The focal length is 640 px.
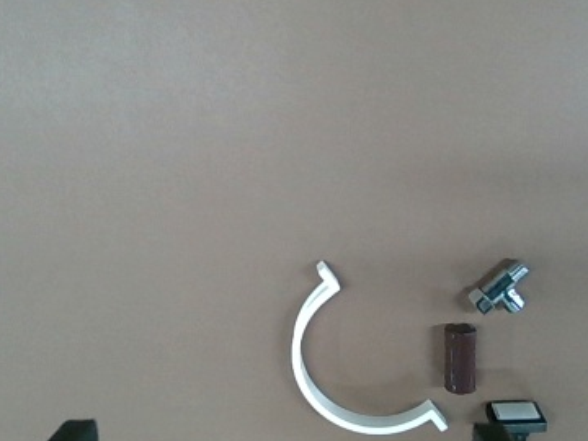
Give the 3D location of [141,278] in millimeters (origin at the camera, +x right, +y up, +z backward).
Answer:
(-144, -55, -609)

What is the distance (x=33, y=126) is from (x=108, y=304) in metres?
0.179

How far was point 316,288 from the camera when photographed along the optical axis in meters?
0.588

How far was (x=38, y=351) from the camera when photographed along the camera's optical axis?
0.628 m

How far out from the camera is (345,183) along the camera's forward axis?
58.3 centimetres

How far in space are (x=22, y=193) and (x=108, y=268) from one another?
105 mm

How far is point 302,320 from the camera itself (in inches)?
23.19

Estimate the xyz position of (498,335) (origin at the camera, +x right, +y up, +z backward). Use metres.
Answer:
(0.198, -0.111, -0.600)

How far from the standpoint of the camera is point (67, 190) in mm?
598

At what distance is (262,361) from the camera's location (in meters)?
0.618

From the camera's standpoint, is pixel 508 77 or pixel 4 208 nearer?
pixel 508 77

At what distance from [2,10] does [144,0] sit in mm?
128

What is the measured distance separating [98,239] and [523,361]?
1.389 ft

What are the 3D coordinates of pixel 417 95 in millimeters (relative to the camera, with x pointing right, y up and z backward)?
(111, 113, -566)

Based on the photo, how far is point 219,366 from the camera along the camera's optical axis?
621 mm

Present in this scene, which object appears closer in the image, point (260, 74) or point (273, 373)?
point (260, 74)

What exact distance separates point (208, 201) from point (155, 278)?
0.296ft

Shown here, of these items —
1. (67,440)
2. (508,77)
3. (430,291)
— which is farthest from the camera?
(430,291)

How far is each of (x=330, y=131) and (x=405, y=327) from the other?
0.200 meters

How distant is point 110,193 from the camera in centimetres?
59.7

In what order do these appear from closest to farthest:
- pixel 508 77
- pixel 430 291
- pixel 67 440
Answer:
1. pixel 67 440
2. pixel 508 77
3. pixel 430 291

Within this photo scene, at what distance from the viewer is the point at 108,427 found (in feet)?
2.092

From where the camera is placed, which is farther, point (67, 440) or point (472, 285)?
point (472, 285)
